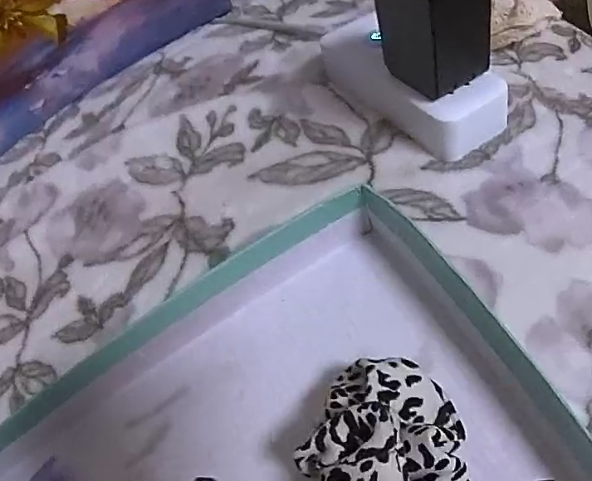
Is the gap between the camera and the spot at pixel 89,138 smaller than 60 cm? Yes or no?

yes

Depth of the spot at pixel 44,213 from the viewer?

32.8 cm

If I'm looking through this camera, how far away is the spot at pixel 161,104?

35.7 cm

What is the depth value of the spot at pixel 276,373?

20.8 cm

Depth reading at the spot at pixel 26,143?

40.3 cm

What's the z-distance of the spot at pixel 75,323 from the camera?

26.4 cm

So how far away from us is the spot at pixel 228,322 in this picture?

23.0 cm

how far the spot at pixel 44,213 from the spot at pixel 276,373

22.0 cm

